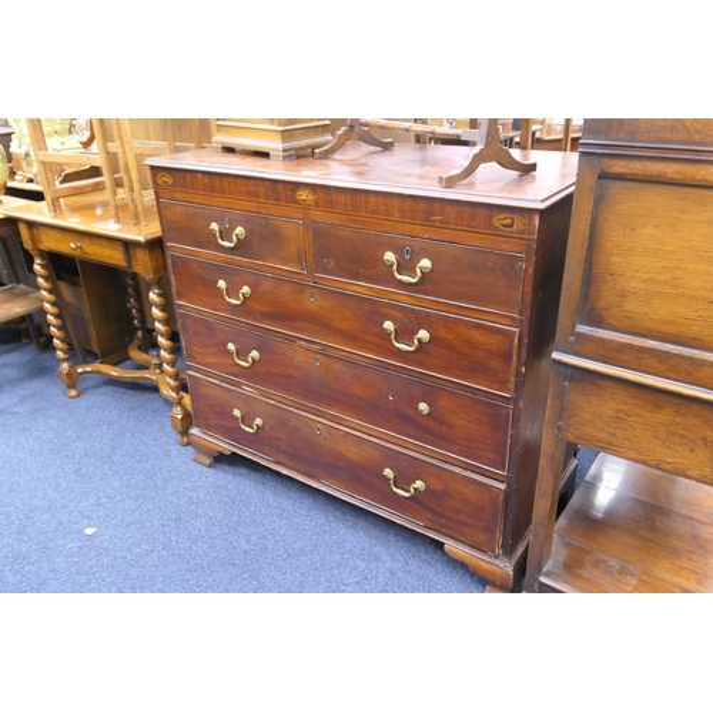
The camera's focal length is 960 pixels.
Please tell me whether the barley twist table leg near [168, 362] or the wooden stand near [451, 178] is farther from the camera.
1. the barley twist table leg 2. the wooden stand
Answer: 1
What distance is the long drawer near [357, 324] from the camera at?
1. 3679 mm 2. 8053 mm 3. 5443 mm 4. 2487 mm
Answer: 4
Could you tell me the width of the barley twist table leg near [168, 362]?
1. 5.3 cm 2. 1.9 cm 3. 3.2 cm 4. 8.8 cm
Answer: 1
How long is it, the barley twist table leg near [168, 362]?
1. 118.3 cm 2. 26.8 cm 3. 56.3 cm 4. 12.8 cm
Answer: 3
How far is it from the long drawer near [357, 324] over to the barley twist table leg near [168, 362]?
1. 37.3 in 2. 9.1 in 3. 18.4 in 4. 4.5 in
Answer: 1
